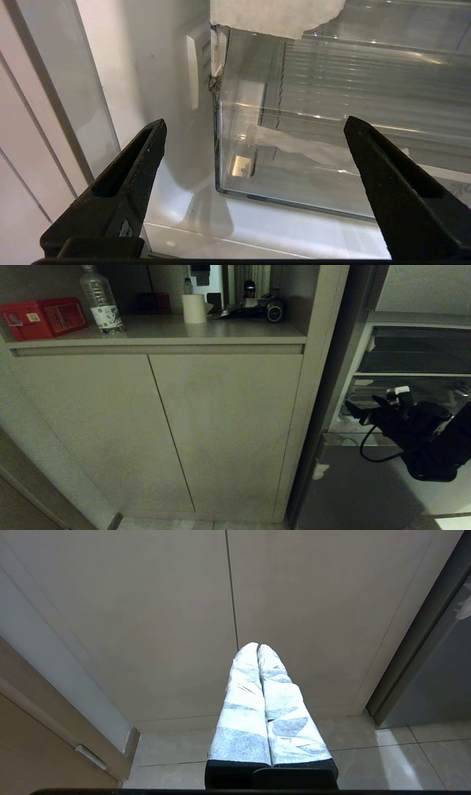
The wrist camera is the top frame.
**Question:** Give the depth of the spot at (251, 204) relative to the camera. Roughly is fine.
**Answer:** about 19cm

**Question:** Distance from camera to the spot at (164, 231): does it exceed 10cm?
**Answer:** yes

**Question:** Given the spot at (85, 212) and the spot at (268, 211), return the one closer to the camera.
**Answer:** the spot at (85, 212)

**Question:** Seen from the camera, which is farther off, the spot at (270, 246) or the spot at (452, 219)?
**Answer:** the spot at (270, 246)

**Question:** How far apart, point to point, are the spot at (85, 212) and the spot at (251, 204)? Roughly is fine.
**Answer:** about 14cm

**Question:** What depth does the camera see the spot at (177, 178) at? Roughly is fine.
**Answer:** about 18cm

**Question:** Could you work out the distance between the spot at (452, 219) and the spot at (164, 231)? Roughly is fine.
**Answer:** about 17cm

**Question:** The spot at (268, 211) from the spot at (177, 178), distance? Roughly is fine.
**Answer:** about 7cm

